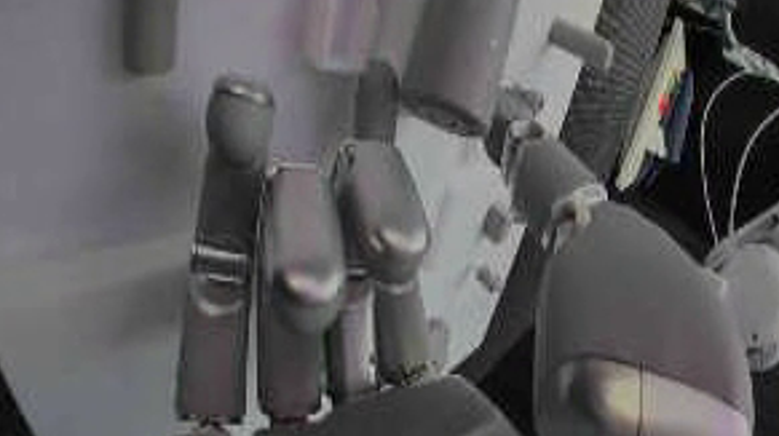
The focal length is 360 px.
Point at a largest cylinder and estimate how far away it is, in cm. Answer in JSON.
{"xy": [461, 22], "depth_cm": 12.0}
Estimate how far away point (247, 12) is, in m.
0.10
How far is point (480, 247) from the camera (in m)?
0.30
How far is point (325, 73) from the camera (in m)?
0.13
